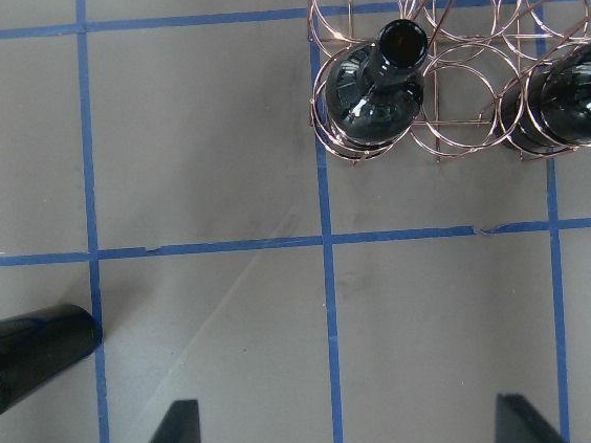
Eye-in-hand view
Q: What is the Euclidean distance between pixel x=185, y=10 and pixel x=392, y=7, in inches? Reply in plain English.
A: The distance is about 8.5 inches.
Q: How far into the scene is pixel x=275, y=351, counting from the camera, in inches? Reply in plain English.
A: Approximately 19.9 inches.
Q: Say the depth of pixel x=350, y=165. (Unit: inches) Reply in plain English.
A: 19.8 inches, roughly.
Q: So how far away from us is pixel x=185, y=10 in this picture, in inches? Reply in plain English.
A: 20.1 inches from the camera.
